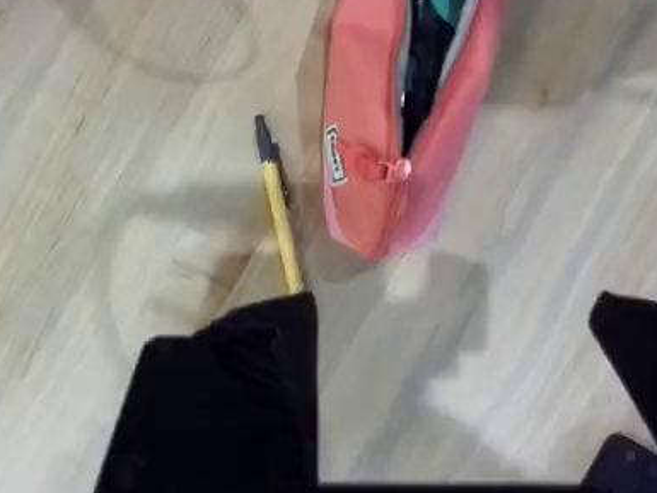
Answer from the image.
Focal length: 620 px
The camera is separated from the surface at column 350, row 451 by 44 centimetres.
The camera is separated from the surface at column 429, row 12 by 41 centimetres.
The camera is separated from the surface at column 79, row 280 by 42 centimetres.
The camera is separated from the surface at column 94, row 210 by 42 centimetres.
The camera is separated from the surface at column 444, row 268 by 44 centimetres.
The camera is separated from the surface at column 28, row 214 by 42 centimetres.
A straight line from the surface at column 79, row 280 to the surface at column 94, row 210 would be 5 centimetres long.
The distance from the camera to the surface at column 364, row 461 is 44 centimetres.
